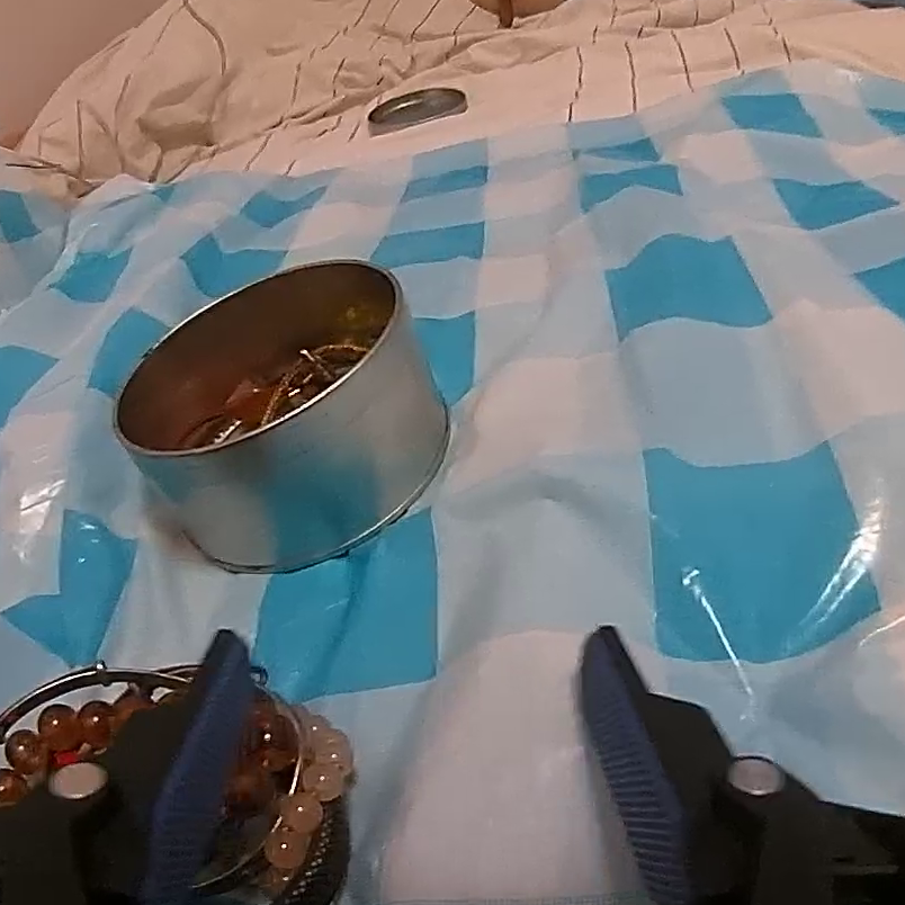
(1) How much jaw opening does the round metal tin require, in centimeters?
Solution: 8.9
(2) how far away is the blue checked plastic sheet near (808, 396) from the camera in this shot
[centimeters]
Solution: 16.9
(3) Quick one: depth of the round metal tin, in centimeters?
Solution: 17.4
